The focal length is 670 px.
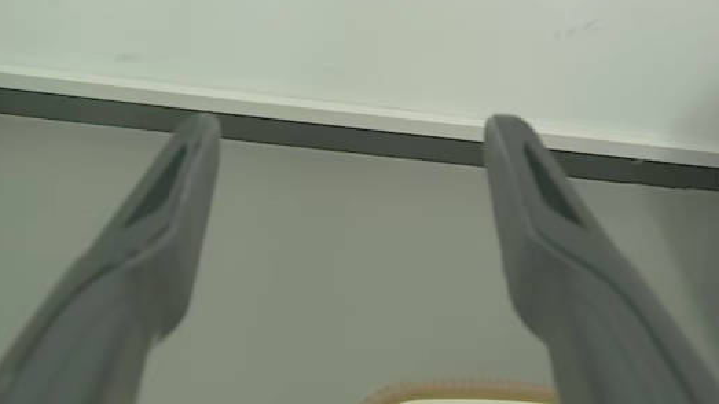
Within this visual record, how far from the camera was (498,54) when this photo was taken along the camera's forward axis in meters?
0.728

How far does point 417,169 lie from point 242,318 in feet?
0.969

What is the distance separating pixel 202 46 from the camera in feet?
2.341

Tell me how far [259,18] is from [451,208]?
12.25 inches

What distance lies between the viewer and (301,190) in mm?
768

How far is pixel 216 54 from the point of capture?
0.721 meters

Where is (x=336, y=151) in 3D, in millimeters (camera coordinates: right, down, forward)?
(-27, -63, 819)

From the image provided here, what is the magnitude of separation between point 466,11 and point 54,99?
18.82 inches

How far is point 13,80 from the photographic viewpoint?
2.363ft

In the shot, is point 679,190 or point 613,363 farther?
point 679,190

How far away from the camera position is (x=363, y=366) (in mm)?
633

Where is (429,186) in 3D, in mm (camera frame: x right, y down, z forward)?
(87, -21, 808)

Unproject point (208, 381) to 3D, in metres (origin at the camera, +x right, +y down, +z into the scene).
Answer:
(-0.130, 0.154, 0.597)

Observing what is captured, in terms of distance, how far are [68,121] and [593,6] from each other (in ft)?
1.997

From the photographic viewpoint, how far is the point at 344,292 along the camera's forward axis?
68.4 centimetres

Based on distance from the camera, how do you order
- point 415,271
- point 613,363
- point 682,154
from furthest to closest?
1. point 682,154
2. point 415,271
3. point 613,363

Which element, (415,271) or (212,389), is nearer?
(212,389)

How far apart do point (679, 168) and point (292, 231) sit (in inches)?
19.60

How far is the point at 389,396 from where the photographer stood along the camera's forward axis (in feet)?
1.470

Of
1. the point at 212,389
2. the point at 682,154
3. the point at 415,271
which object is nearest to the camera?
the point at 212,389

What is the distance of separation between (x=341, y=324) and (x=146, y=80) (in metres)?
0.350

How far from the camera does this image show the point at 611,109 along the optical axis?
78.1cm

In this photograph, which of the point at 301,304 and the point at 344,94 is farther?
the point at 344,94
